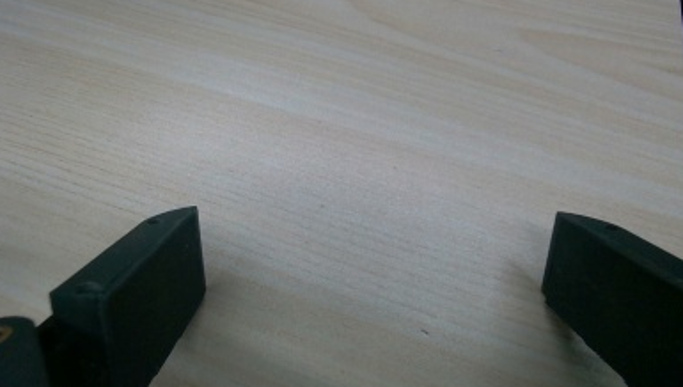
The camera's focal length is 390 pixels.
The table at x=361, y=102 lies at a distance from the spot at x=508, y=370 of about 12.1 cm.
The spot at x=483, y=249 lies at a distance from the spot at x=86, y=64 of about 20.2 cm.
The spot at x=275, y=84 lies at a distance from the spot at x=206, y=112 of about 3.4 cm.
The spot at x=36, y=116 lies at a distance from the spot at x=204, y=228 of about 10.1 cm.
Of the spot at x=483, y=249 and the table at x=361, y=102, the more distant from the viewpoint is the table at x=361, y=102.
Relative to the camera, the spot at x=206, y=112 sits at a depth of 17.2 cm.
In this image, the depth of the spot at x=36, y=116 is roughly 17.0 cm.
